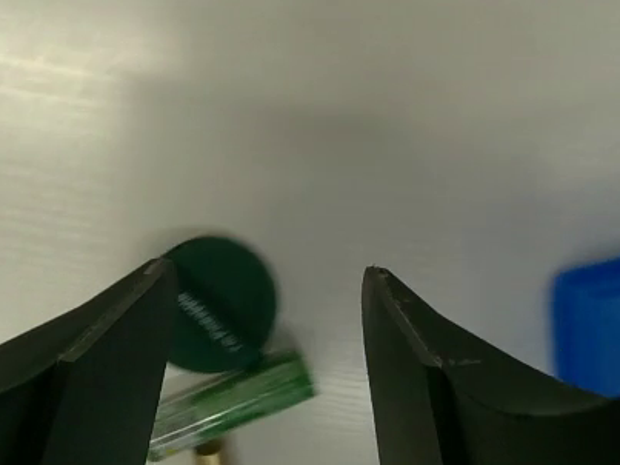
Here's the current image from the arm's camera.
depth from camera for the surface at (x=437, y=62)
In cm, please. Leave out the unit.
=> 21.2
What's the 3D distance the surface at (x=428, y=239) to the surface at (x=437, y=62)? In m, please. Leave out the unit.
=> 0.065
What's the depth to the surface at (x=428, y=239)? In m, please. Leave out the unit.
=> 0.231
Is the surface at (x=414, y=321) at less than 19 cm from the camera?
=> yes
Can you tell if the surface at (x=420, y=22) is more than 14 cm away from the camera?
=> yes
